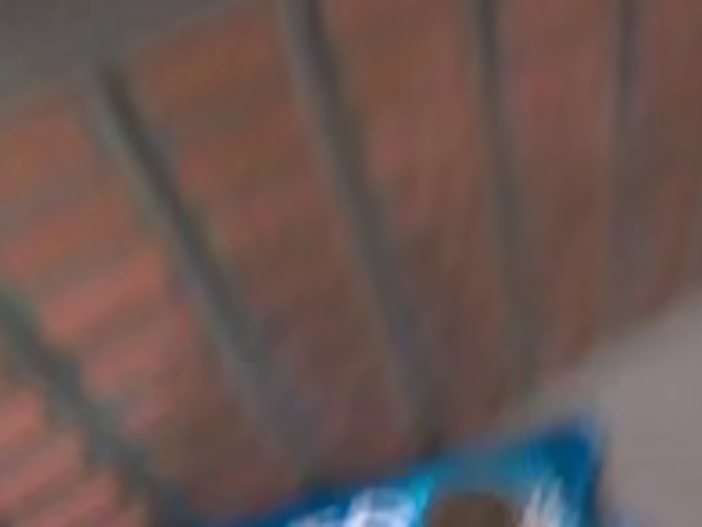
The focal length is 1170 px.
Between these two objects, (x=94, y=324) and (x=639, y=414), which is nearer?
(x=94, y=324)

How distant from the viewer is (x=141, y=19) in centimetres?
20.3

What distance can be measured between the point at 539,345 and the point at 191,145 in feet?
0.527

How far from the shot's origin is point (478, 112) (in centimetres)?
26.0

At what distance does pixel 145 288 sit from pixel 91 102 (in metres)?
0.052

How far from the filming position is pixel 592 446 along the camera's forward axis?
1.239 ft

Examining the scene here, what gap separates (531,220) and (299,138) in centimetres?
8.6

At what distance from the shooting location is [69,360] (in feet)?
0.843

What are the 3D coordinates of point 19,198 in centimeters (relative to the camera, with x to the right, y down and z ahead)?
(-5.4, -1.1, 21.8)

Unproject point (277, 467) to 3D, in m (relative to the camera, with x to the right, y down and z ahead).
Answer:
(-0.019, 0.056, 0.332)

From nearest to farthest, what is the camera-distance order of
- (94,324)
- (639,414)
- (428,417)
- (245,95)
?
1. (245,95)
2. (94,324)
3. (428,417)
4. (639,414)

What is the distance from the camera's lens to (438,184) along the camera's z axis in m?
0.272

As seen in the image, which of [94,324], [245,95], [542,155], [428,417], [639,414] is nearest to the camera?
[245,95]

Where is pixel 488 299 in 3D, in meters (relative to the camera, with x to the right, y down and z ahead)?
(0.038, 0.010, 0.321)

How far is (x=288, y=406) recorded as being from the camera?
0.312 meters

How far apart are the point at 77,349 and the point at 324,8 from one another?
0.088 meters

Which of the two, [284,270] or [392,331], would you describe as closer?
[284,270]

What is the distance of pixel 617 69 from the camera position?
10.71 inches

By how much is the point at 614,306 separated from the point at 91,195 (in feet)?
0.618

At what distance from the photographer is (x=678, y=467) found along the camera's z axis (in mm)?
372

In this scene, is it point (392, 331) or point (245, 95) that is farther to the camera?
point (392, 331)

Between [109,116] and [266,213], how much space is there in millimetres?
47

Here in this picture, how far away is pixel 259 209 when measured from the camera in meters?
0.250
